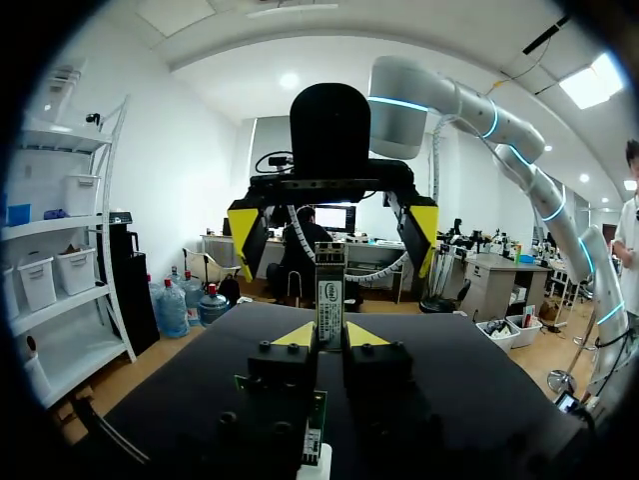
What's the length of the vector from the point at (x=474, y=361) to the optical module located at (x=330, y=290), in metres? Number only.
0.42
What's the length of the vector from the point at (x=220, y=219) to the point at (x=221, y=267), in metres? Number only.
1.28
What's the length of the vector from the point at (x=206, y=279) to the point at (x=270, y=109), in metres? Number only.
2.43
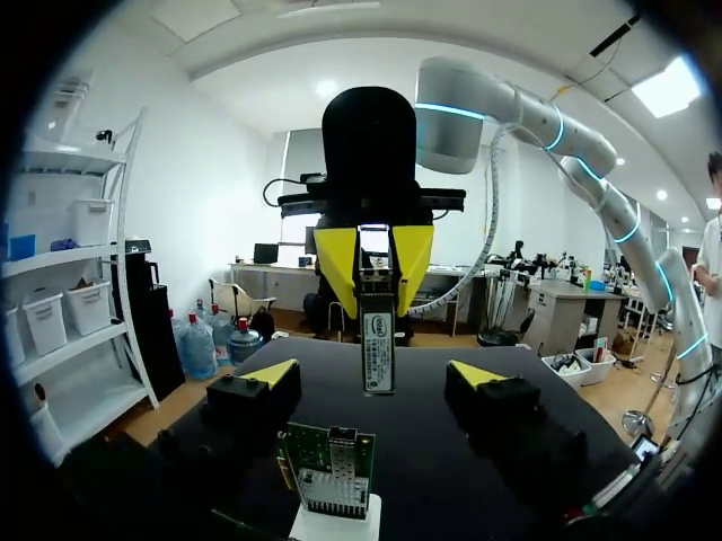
What's the length of the vector from the network card located at (x=329, y=464) to the point at (x=572, y=265), in metres? Number only.
3.14
What's the length of the vector from the point at (x=231, y=283) to the point at (x=216, y=317), in metres? Number only.
0.96
What's the length of the vector from the point at (x=389, y=469) to the point at (x=456, y=245), in metres? Number only.
2.81
